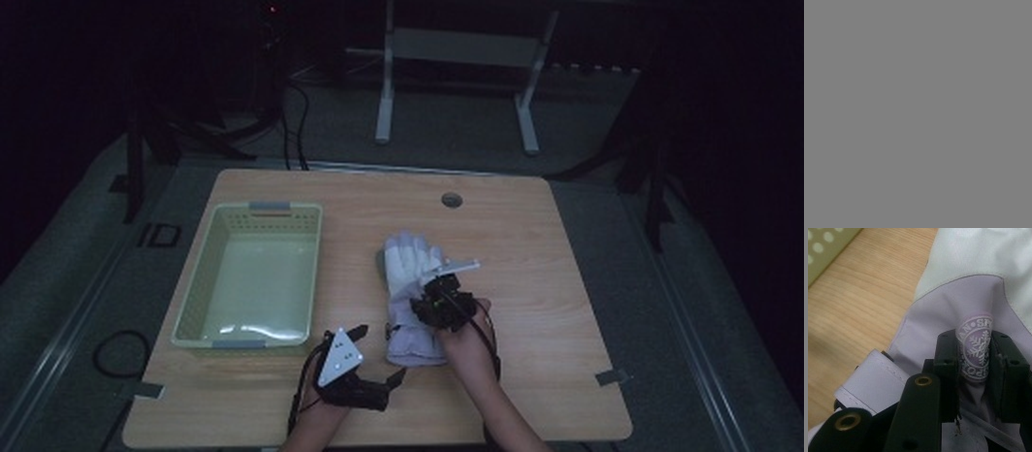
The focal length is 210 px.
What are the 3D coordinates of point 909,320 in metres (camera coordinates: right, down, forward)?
(-0.005, -0.011, 0.122)

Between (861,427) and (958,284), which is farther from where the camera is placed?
(958,284)

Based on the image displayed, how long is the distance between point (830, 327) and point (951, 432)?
0.160 meters

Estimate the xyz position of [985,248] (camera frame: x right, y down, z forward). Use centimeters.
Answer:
(3.2, -4.4, 9.9)

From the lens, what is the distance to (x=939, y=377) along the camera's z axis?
2.99 inches

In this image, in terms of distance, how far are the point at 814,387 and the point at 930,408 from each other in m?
0.157

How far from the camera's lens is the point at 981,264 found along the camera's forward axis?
0.096m

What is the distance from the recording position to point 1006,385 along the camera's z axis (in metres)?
0.072

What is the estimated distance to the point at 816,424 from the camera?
0.174 metres

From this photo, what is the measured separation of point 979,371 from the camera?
0.090m

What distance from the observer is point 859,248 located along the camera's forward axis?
235mm

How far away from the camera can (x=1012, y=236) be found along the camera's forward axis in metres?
0.106

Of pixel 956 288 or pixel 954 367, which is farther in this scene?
pixel 956 288

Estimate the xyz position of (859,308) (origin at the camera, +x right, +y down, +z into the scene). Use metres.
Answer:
(-0.054, -0.030, 0.206)

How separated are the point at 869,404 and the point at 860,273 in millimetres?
164

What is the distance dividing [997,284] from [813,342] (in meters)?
0.172

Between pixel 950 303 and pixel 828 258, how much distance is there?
7.04 inches

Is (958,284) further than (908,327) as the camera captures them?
No

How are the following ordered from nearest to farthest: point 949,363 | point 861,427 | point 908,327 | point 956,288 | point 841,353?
point 861,427, point 949,363, point 956,288, point 908,327, point 841,353

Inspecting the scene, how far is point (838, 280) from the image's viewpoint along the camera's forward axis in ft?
0.736

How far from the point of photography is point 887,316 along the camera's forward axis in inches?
7.67

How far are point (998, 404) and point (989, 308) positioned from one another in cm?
4.5

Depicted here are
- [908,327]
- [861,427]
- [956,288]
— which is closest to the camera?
[861,427]
